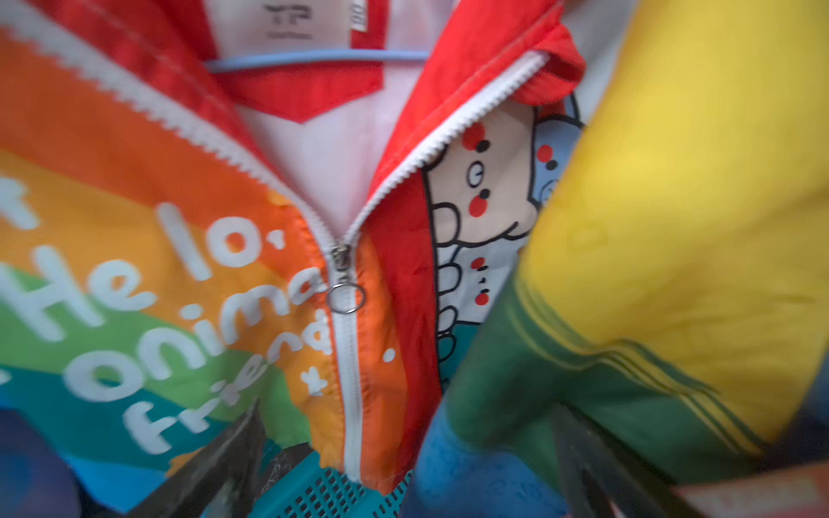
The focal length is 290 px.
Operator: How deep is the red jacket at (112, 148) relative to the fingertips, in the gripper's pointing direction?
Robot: Roughly 0.030 metres.
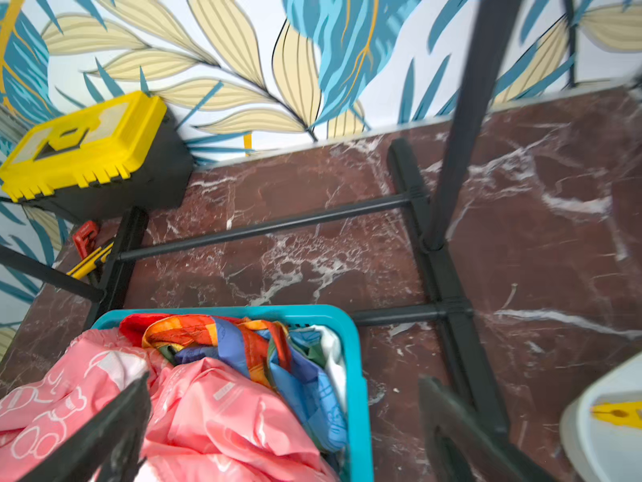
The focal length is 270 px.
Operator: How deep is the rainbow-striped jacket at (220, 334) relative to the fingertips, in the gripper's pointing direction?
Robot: Roughly 0.130 metres.
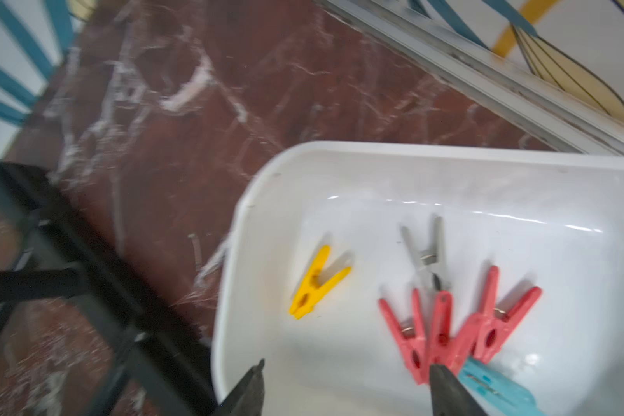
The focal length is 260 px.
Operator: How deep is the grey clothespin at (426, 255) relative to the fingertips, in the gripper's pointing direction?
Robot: Roughly 0.093 metres.
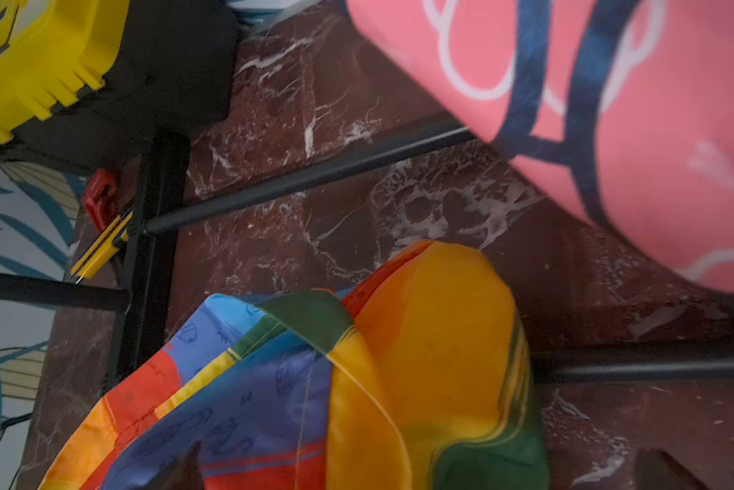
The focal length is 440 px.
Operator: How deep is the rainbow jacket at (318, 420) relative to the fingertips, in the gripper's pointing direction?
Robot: Roughly 0.030 metres.
